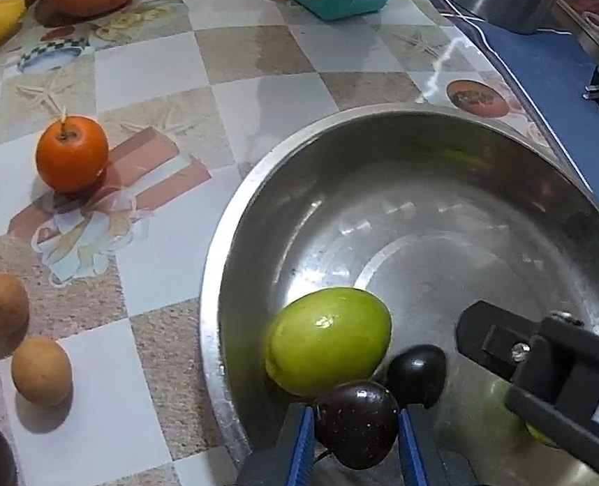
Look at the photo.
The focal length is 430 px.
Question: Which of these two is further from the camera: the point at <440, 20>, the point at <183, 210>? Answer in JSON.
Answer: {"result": "point at <440, 20>"}

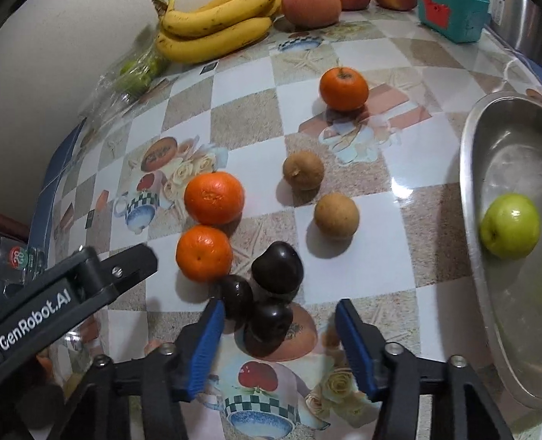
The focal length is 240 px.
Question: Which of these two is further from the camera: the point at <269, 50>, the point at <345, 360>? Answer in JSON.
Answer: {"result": "point at <269, 50>"}

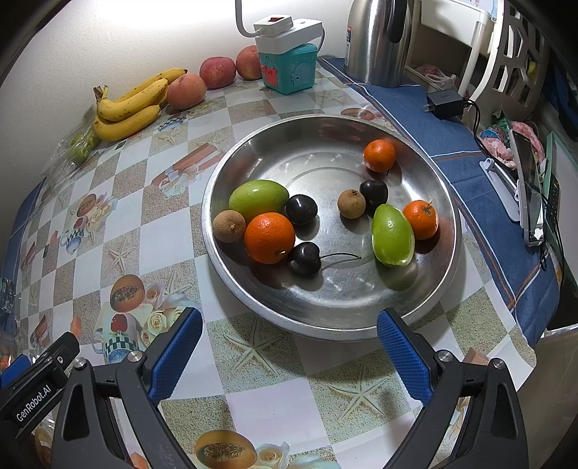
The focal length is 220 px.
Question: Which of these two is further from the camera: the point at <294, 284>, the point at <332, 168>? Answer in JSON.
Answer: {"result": "point at <332, 168>"}

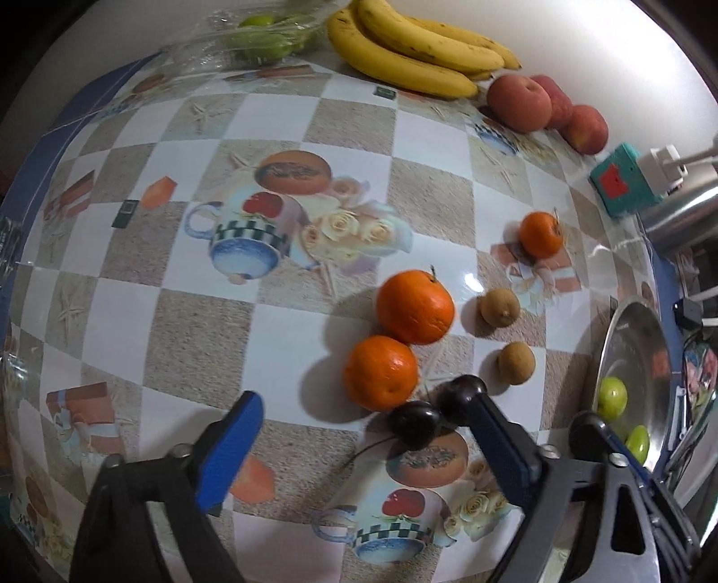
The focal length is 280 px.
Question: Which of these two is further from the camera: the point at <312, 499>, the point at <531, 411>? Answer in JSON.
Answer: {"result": "point at <531, 411>"}

